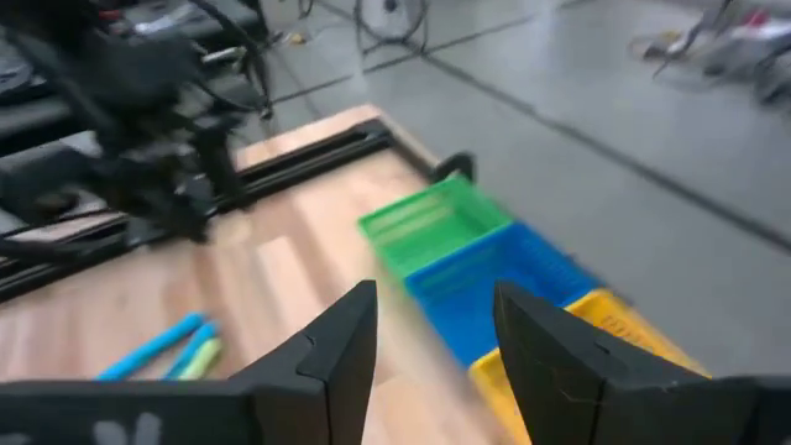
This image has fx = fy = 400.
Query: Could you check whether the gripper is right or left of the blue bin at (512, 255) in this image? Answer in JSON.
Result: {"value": "left"}
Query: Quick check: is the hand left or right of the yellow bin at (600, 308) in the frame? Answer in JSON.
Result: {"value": "left"}
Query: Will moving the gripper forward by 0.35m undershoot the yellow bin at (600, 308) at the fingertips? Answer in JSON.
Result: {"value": false}
